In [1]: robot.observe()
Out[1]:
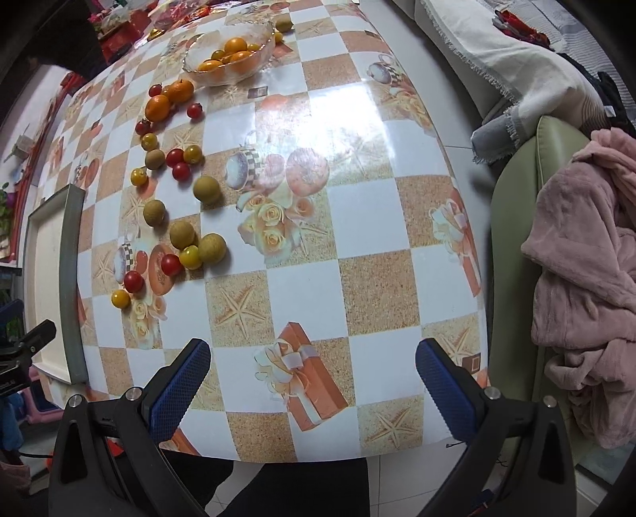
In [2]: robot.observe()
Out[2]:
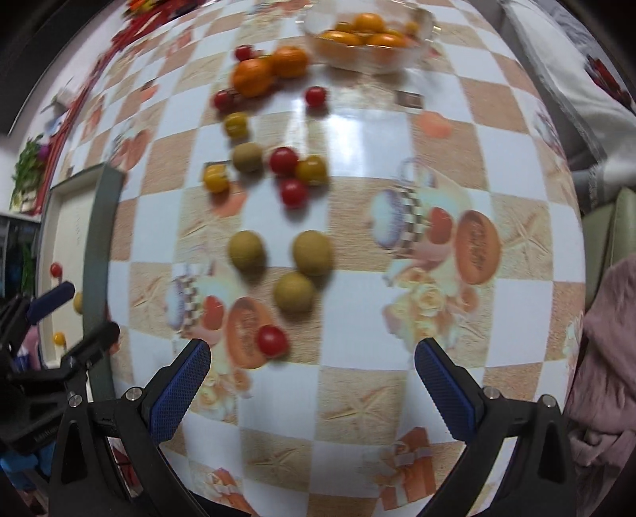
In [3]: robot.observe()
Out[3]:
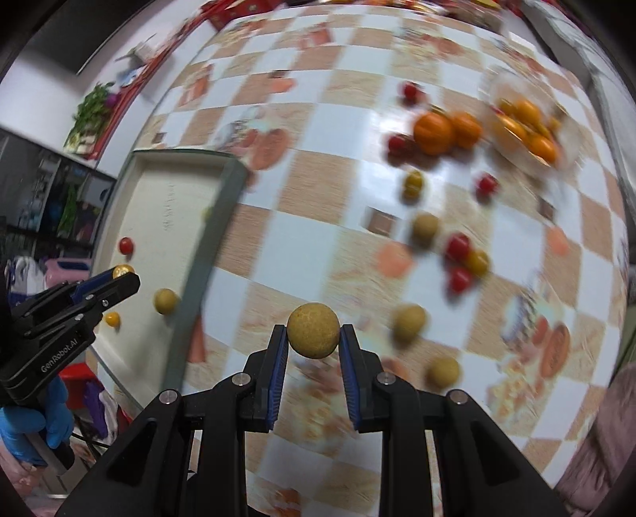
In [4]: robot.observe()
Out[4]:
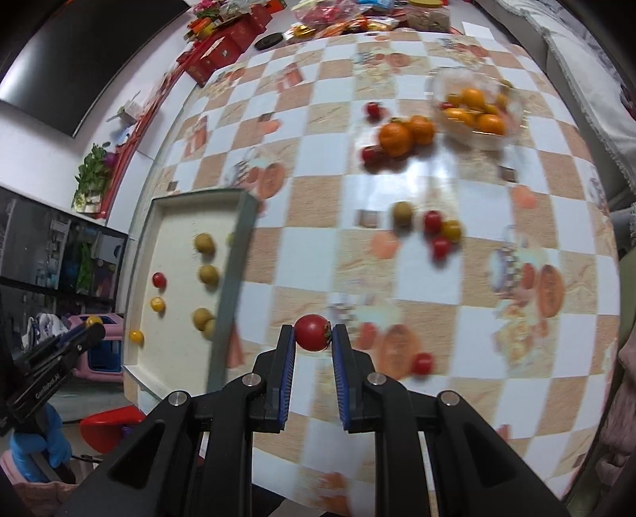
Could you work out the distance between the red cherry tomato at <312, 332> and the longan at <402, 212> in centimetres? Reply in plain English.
~15.0 centimetres
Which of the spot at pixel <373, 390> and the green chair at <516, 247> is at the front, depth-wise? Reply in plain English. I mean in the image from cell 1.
Pretty sure it's the spot at pixel <373, 390>.
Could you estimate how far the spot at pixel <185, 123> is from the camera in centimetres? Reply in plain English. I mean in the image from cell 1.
The depth is 23.6 centimetres.
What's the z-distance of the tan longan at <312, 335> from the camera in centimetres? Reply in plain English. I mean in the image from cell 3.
Its depth is about 10.7 centimetres.
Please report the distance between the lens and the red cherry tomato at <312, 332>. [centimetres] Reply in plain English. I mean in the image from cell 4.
Roughly 12.1 centimetres from the viewpoint.
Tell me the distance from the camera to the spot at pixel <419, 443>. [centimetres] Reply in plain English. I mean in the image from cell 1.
I'd estimate 18.4 centimetres.
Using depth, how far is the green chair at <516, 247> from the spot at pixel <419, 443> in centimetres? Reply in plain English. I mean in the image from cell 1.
I'd say 58.2 centimetres.
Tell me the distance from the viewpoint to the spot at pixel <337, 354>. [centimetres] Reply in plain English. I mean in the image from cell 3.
Estimated at 18.8 centimetres.
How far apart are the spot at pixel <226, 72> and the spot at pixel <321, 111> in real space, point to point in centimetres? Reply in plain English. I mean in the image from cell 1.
Looks like 12.5 centimetres.
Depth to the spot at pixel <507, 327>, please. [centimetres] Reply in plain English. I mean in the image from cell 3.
About 15.2 centimetres from the camera.
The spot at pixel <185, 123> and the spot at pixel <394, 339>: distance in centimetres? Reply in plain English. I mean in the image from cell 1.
Roughly 33.7 centimetres in a straight line.
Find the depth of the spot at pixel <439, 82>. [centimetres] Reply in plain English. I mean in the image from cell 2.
15.5 centimetres from the camera.
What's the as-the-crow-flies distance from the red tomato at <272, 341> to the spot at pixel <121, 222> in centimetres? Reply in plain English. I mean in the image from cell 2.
Looks like 21.0 centimetres.
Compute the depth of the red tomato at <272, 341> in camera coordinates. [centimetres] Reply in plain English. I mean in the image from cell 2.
Depth: 15.0 centimetres.
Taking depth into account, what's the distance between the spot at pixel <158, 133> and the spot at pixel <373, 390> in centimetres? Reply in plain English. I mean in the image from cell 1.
I'd say 38.9 centimetres.
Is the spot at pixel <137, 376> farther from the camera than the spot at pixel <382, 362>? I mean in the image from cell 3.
yes
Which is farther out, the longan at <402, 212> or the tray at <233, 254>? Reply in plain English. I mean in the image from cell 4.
The tray sits farther back.
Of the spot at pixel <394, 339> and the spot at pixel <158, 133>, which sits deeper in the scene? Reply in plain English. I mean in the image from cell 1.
It would be the spot at pixel <158, 133>.
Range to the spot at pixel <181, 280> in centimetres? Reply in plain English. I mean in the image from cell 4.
About 31.2 centimetres from the camera.
